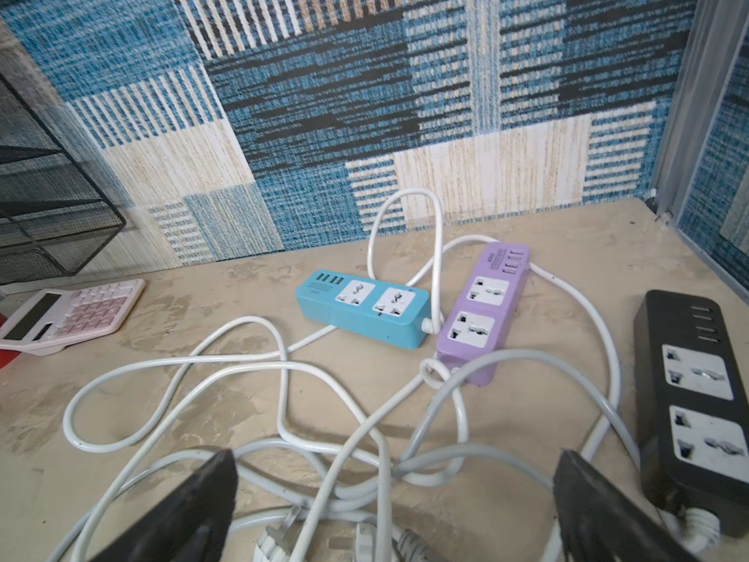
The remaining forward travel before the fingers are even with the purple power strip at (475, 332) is 18.1 cm.
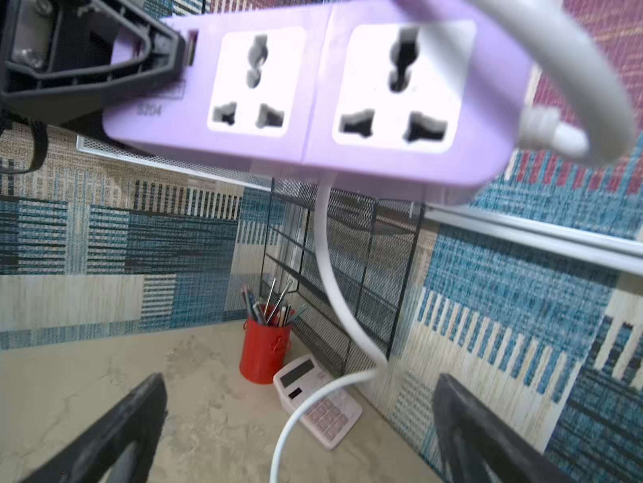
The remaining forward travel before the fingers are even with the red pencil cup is 31.9 cm.
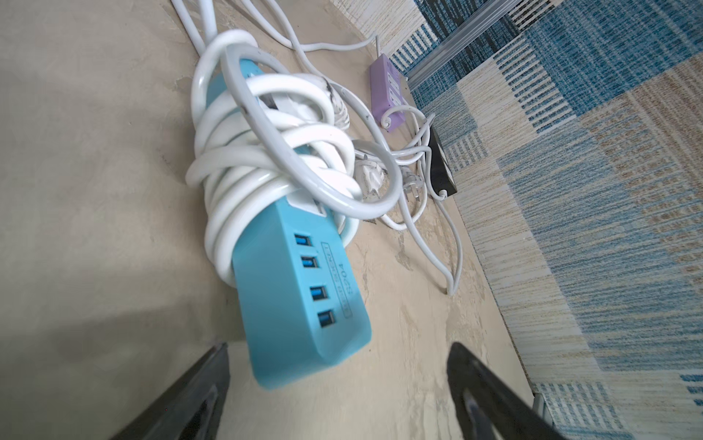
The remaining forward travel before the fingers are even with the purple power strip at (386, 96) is 33.6 cm.
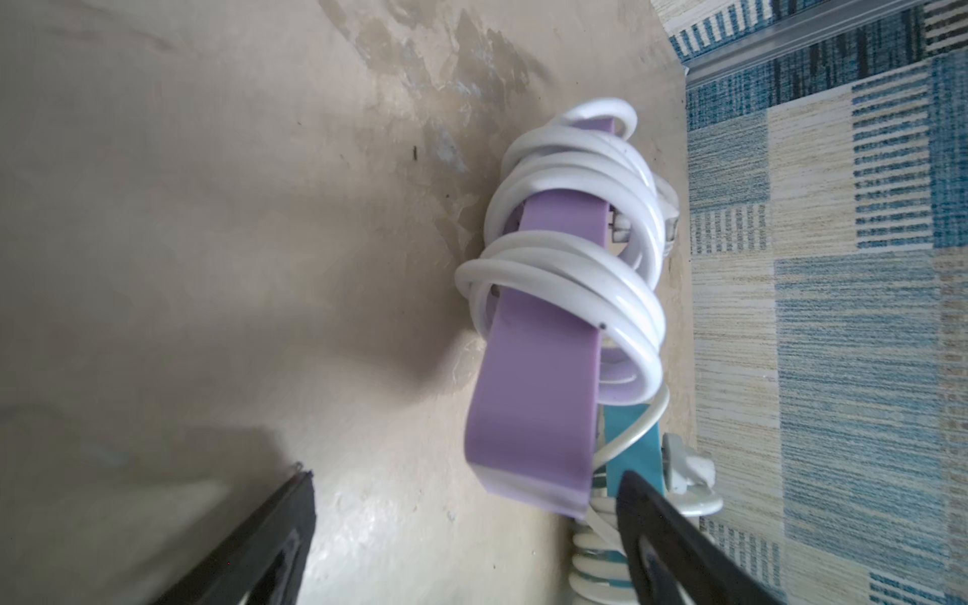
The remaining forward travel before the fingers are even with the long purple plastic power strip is 1.8 cm.
